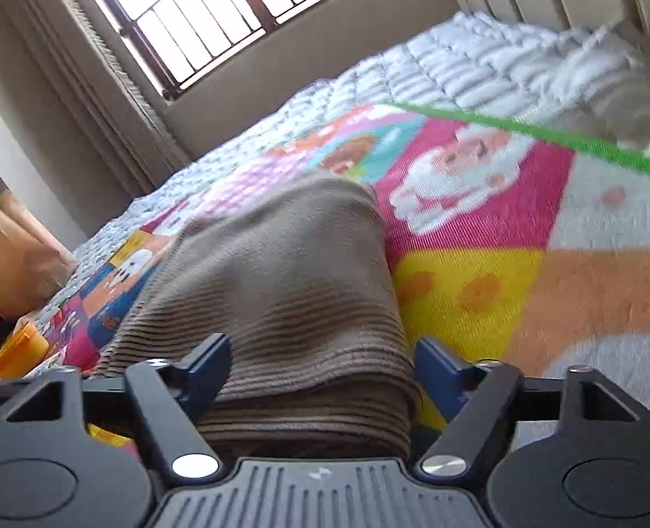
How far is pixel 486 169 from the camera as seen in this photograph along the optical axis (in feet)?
0.849

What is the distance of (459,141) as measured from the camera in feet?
1.027

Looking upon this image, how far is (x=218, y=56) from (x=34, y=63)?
118.9 cm

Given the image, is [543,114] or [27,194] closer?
[543,114]

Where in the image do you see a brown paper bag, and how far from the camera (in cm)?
[3, 249], 97.1 cm

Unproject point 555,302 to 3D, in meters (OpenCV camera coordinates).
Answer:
(0.096, 0.017, 0.158)

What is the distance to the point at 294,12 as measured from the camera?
1820 millimetres

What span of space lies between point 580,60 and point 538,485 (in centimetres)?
35.6

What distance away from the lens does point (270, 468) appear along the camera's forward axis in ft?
0.190

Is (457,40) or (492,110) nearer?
(492,110)

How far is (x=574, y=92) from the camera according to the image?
0.259 meters

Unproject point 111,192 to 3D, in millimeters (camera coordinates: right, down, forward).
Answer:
(-1279, -416, 2290)

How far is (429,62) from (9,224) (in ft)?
3.856

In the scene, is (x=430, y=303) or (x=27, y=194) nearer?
(x=430, y=303)

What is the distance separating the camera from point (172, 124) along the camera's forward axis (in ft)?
7.072

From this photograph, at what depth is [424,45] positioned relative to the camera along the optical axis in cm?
82.5

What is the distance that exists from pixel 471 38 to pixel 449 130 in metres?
0.450

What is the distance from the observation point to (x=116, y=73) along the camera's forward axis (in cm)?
193.4
